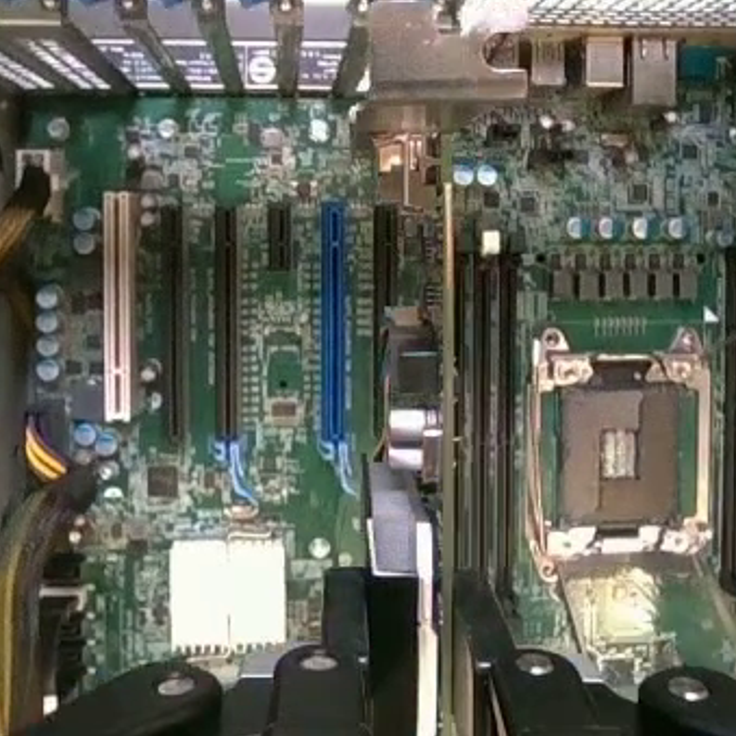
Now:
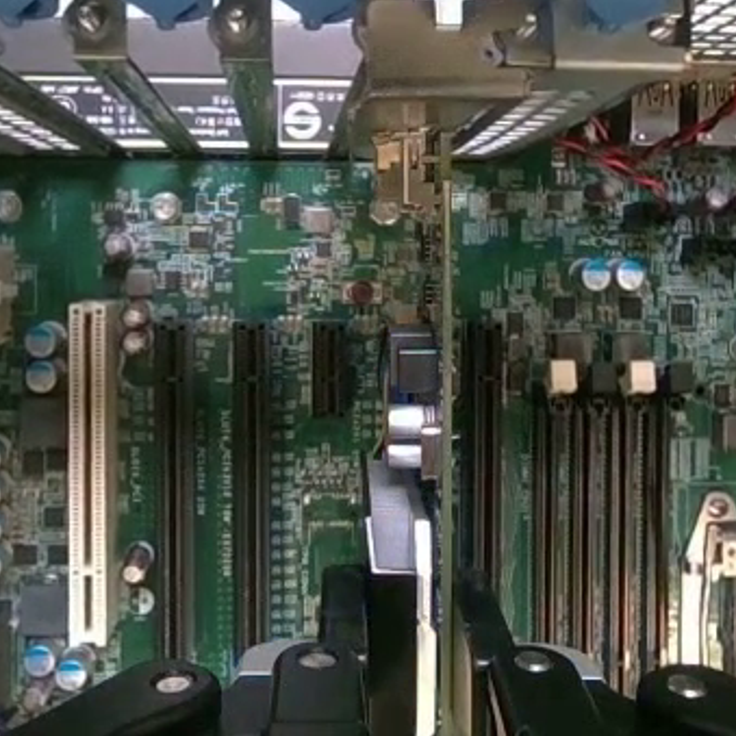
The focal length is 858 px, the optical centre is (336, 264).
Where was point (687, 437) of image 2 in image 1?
[531, 290]
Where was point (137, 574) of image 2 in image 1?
[150, 377]
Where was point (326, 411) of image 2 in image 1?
[278, 267]
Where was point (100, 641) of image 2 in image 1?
[126, 419]
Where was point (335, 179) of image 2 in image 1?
[284, 110]
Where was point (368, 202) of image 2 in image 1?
[308, 127]
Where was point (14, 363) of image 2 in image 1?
[64, 236]
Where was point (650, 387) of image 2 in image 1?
[496, 249]
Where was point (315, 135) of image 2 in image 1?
[271, 80]
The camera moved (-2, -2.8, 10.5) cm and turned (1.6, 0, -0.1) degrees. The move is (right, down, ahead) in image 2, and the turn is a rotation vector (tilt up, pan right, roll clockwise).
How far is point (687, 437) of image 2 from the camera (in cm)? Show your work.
Same point in image 1: (531, 290)
Lens distortion: small
Corrected for the turn = (531, 290) rotated by (-1.6, 0, 0.1) degrees = (531, 314)
Shift in x = 531 - 687 = -156 px
Pixels from centre = 531 - 336 = 195 px
Depth = (focal length * move right - pixels from centre * move ahead) / shift = (858 * (-2) - 195 * 10.5) / (-156) = (-1716 - 2047.5) / (-156) = -3763.5 / (-156) = 24.1 cm
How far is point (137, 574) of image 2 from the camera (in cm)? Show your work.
Same point in image 1: (150, 377)
Lens distortion: small
Corrected for the turn = (150, 377) rotated by (-1.6, 0, 0.1) degrees = (149, 401)
Shift in y = 401 - 574 = -173 px
Pixels from centre = 401 - 264 = 137 px
Depth = (focal length * move down - pixels from centre * move ahead) / shift = (858 * (-2.8) - 137 * 10.5) / (-173) = (-2402.4 - 1438.5) / (-173) = -3840.9 / (-173) = 22.2 cm
